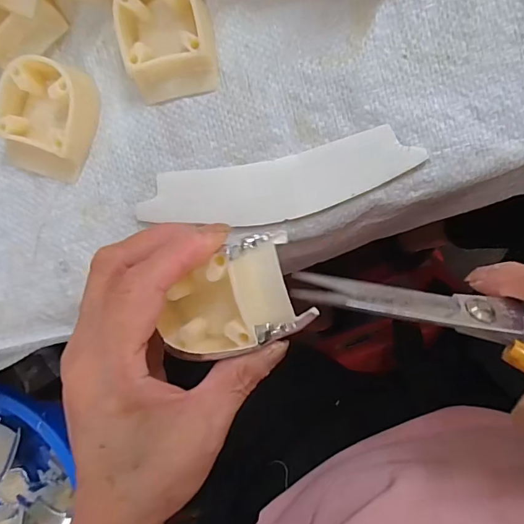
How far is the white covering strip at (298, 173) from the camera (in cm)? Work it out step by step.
Endpoints: (136, 216), (427, 153)
Physical size: about 16.3 cm
Size in the image = sqrt((427 - 136)^2 + (216 - 153)^2) = 298 px
Focal length: about 430 px
Depth = focal length * physical size / size in the image = 430 * 16.3 / 298 = 23.5 cm
